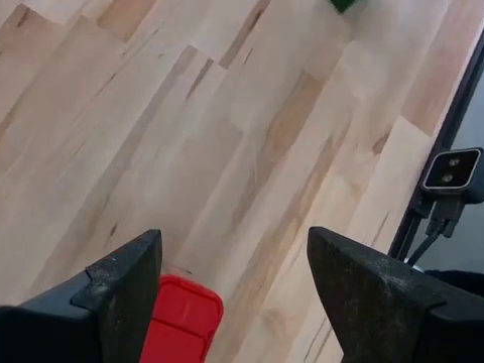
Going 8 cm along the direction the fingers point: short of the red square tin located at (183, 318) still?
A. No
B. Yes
A. No
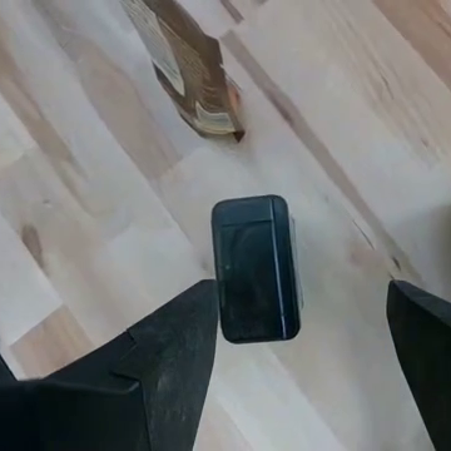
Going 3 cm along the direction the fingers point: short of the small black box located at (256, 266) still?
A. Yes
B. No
A. Yes
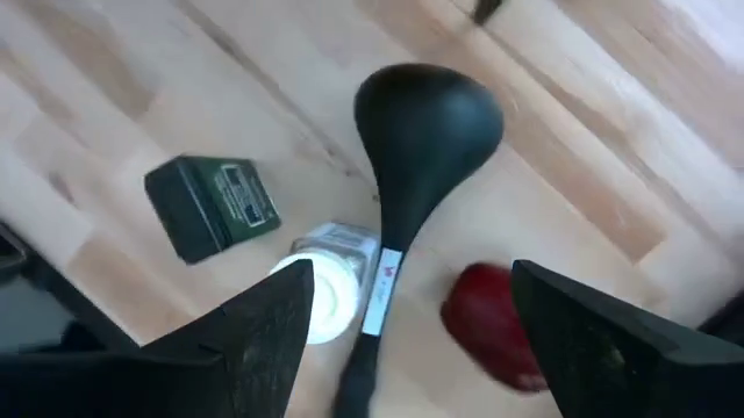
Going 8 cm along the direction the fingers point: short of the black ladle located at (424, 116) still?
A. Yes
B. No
A. Yes
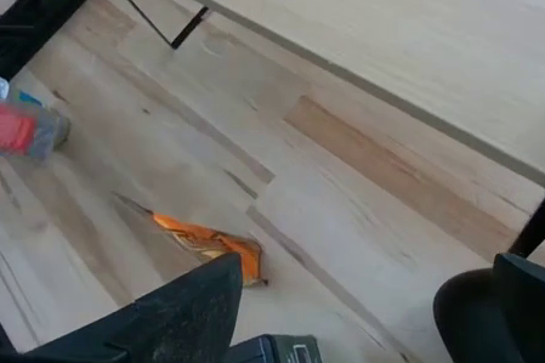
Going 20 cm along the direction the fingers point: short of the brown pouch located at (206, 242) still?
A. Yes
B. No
B. No
